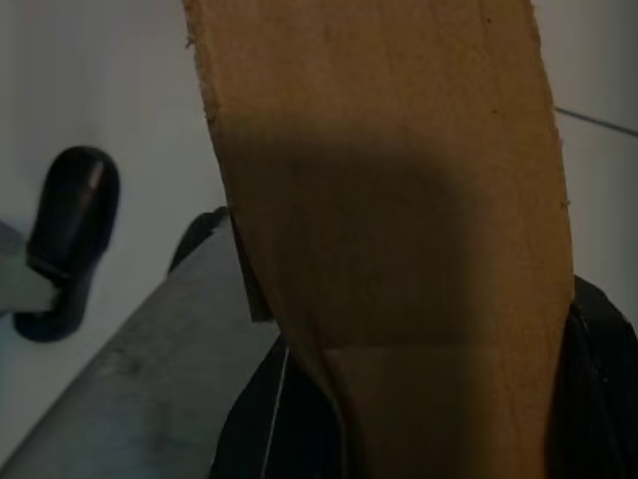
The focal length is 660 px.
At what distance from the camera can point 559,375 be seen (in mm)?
80

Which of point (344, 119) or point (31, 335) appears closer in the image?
point (344, 119)

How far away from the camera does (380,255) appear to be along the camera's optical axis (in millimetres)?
77

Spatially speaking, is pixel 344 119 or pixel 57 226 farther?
pixel 57 226

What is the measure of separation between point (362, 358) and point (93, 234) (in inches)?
23.46

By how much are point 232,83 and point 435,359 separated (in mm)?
40

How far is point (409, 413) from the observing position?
79 mm

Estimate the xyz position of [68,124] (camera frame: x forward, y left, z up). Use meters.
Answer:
(0.622, 0.227, 0.106)

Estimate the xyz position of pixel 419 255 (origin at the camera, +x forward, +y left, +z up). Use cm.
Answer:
(7.8, -1.2, -0.2)

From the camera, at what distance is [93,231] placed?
633mm

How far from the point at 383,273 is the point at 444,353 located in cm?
1.2

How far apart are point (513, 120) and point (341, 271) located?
0.093 ft

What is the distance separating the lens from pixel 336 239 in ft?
0.252

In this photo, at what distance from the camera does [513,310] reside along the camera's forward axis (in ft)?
0.260

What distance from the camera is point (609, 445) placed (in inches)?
2.67

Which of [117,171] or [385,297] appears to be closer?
[385,297]

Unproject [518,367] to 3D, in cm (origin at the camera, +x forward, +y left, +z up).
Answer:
(7.9, -2.4, -1.6)

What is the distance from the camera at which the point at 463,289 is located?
0.079 meters

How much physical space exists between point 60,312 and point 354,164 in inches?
24.77

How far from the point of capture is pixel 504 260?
0.079 m

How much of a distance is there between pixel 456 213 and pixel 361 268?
13 millimetres
